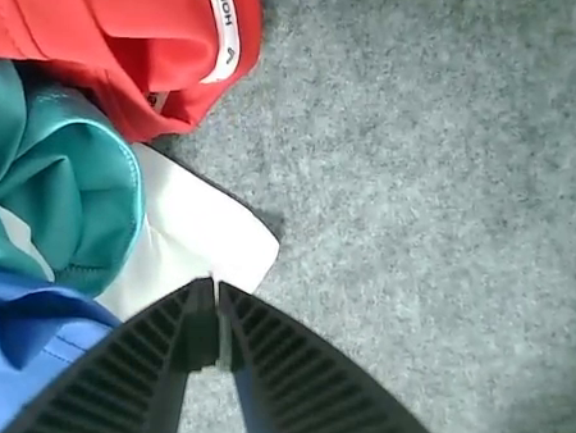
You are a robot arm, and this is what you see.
What's the depth of the white shirt located at (196,250) in this frame?
24.1 centimetres
What's the distance to the spot at pixel (574,429) from the camera position?
25.6 centimetres
Is the teal shirt located at (48,179) more than 9 centimetres from where the picture was taken? Yes or no?
Yes
the depth at the spot at pixel (176,103)?
21.4 centimetres
i need the depth for the spot at pixel (492,425)
25.5 centimetres
What's the camera depth reading for the spot at pixel (492,270)?
23.9 centimetres
How far is the spot at pixel (534,206) from where the picture was taken?
23.2 centimetres
